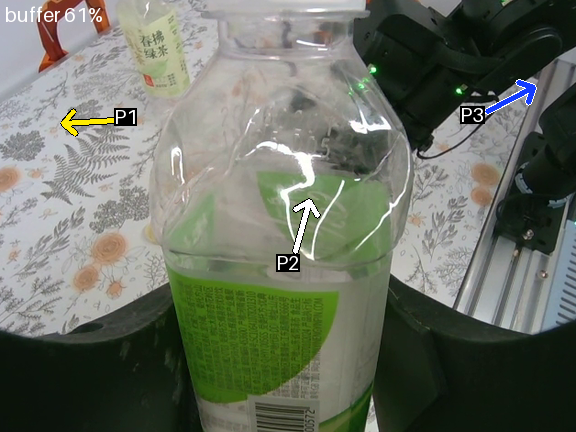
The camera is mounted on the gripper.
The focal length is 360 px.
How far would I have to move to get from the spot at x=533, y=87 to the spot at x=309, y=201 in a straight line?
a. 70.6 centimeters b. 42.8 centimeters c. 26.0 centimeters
a
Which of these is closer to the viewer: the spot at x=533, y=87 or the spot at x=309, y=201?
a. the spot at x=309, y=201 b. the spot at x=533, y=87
a
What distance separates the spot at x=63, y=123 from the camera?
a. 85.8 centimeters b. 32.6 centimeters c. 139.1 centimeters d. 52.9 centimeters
d
